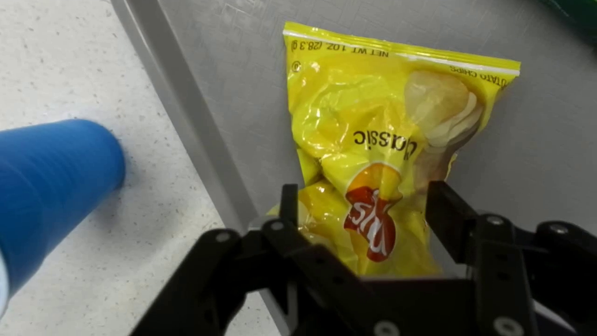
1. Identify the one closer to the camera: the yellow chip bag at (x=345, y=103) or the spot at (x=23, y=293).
The yellow chip bag at (x=345, y=103)
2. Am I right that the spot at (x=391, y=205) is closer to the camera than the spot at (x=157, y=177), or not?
Yes
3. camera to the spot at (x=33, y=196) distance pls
Around 15.9 cm
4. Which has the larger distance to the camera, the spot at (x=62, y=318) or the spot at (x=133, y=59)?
The spot at (x=62, y=318)
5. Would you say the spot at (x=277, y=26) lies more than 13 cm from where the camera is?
Yes
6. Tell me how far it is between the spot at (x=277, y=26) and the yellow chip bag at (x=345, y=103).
Around 7.0 cm
